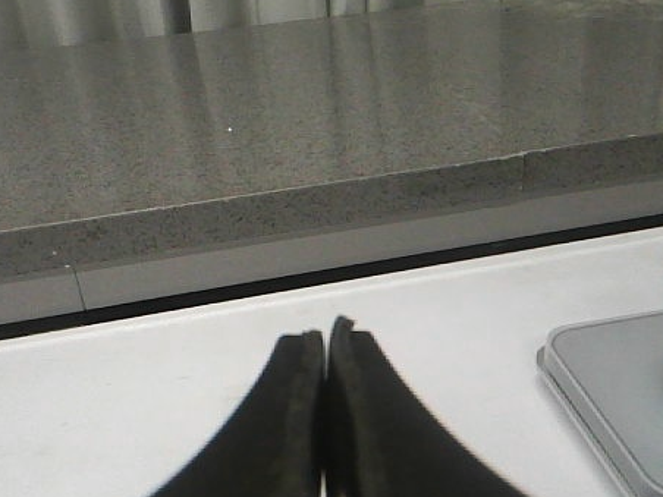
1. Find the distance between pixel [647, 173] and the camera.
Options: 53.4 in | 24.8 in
24.8 in
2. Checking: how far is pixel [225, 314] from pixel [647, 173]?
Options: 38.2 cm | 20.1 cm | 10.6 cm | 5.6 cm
38.2 cm
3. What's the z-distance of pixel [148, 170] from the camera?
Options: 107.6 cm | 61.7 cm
61.7 cm
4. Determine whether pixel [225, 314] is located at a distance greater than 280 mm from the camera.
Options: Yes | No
Yes
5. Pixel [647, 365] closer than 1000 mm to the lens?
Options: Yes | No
Yes
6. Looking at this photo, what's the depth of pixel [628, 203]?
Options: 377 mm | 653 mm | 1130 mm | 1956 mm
653 mm
